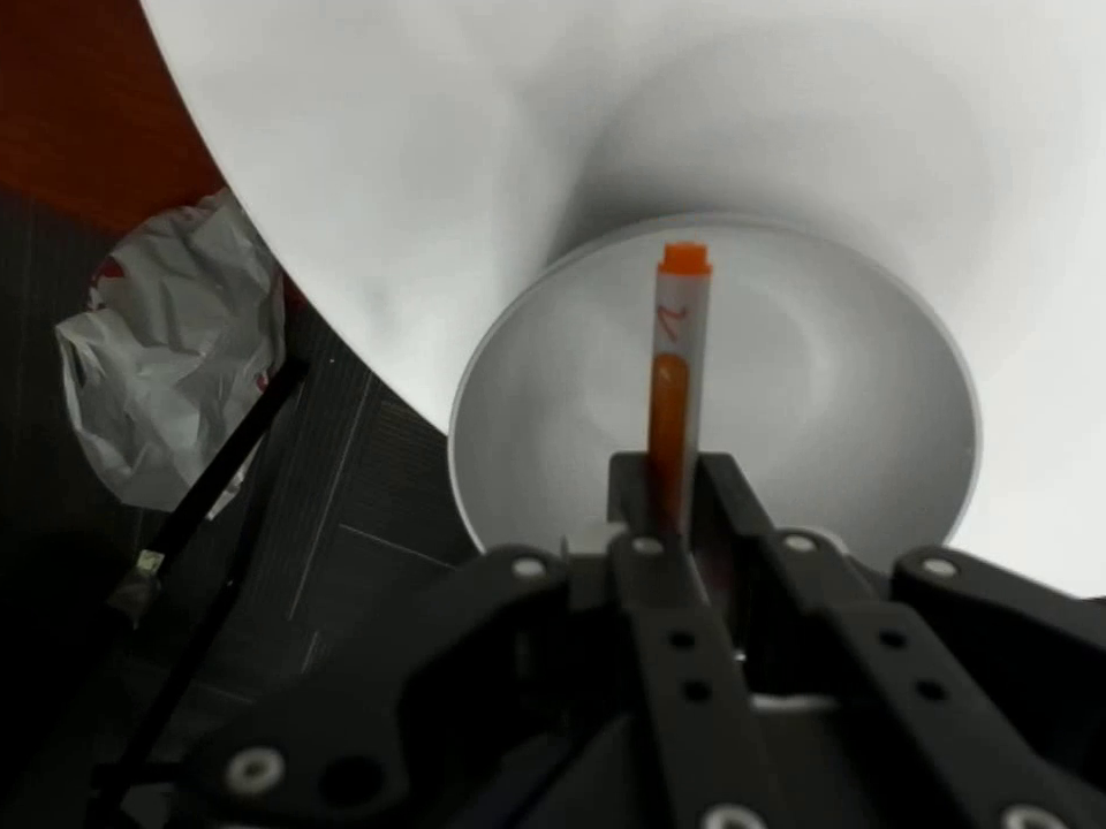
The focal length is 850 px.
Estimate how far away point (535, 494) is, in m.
0.34
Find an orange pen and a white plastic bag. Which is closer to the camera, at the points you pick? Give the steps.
Orange pen: at (681, 289), depth: about 15.7 cm
White plastic bag: at (174, 341), depth: about 97.1 cm
Comparison: 15.7 < 97.1
Closer: orange pen
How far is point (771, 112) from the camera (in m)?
0.28
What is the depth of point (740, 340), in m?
0.32
